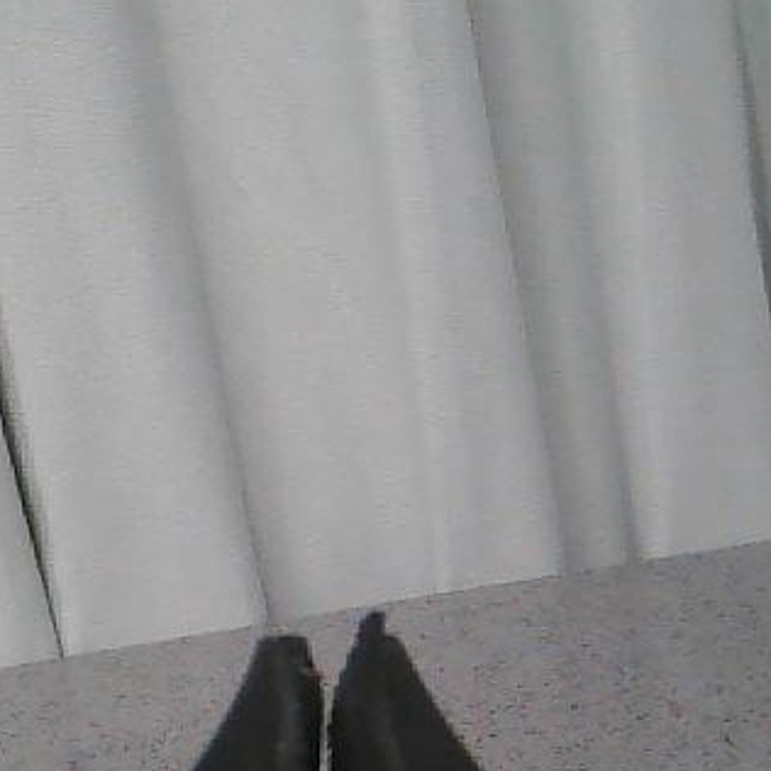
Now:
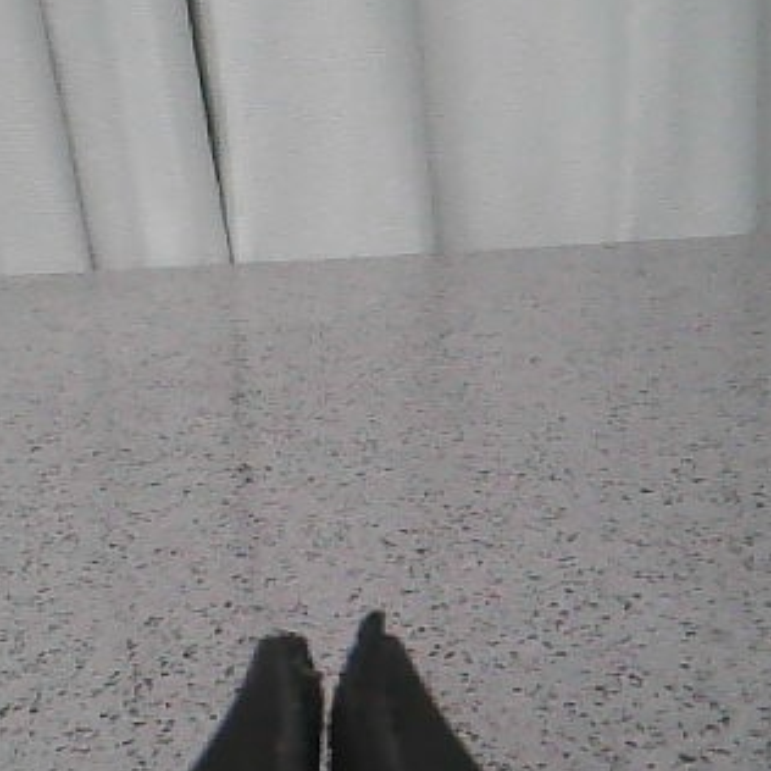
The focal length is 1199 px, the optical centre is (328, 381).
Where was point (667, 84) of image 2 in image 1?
[463, 445]
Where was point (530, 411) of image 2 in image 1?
out of view
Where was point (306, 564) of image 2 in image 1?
out of view
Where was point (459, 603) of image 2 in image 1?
out of view
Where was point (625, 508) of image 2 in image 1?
out of view
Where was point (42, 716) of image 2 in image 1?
out of view
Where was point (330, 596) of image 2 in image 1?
out of view
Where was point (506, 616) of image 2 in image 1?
out of view
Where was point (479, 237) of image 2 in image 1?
[308, 596]
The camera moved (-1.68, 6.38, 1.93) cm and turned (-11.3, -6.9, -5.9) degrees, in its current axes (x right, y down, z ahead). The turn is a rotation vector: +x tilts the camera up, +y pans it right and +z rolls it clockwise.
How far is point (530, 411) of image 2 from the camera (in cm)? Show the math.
Same point in image 1: out of view, so can't triangulate
Estimated depth ≈ 41.7 cm
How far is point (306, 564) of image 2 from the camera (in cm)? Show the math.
Same point in image 1: out of view, so can't triangulate
Estimated depth ≈ 32.9 cm
